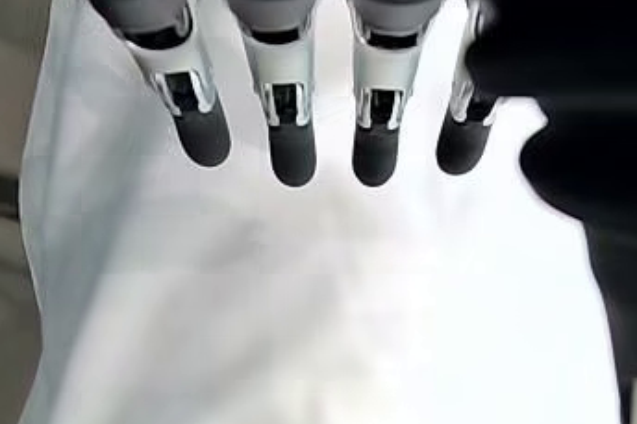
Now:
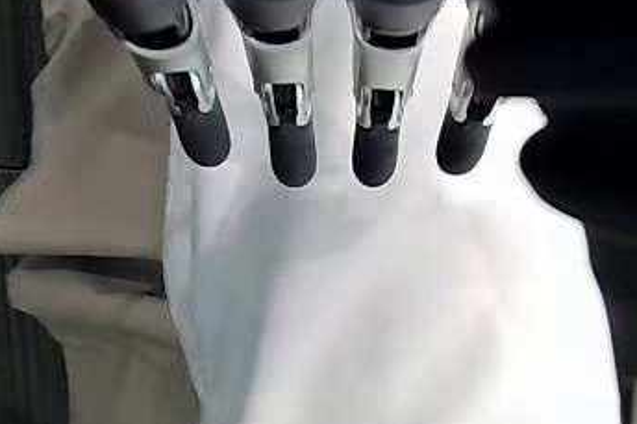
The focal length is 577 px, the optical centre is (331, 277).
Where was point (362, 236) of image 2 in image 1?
[222, 181]
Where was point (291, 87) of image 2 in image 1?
on the gripper
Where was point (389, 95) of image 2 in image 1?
on the gripper
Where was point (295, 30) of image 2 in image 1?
on the gripper
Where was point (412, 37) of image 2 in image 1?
on the gripper
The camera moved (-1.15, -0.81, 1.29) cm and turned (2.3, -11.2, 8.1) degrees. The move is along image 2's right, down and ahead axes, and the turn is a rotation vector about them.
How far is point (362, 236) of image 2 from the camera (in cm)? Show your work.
Same point in image 1: (222, 181)
Lens distortion: small
Corrected for the turn = (222, 181) rotated by (-2.3, 11.2, -8.1) degrees = (326, 214)
Disparity in x = 326 − 362 = -36 px
Pixels from centre = 326 − 331 = -5 px
Depth = (focal length × move right − pixels from centre × move ahead) ÷ disparity = (577 × (-1.15) − (-5) × 1.29) ÷ (-36) = (-663.55 − (-6.45)) ÷ (-36) = -657.1 ÷ (-36) = 18.3 cm
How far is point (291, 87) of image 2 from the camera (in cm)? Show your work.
Same point in image 1: it moves with the camera, so can't triangulate
Estimated depth ≈ 13.6 cm
